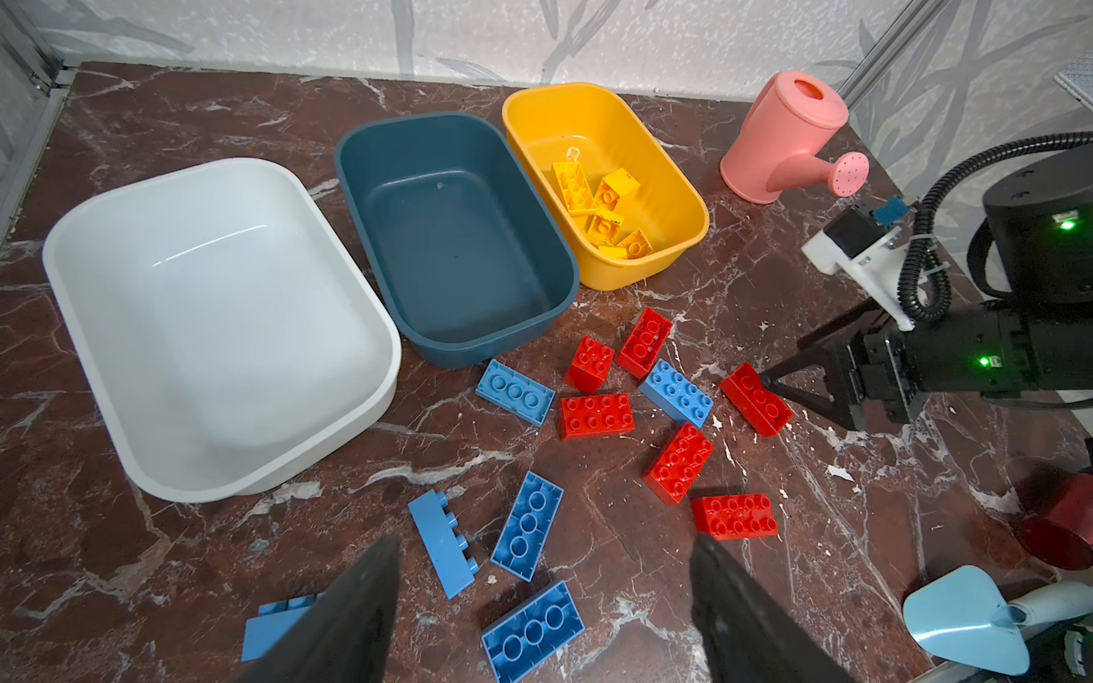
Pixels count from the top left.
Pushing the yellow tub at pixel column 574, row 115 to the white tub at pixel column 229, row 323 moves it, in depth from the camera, closer
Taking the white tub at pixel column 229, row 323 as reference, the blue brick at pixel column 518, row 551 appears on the right side in the photo.
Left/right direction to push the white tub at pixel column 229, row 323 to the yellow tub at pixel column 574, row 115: right.
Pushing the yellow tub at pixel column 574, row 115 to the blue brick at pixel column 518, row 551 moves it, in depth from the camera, closer
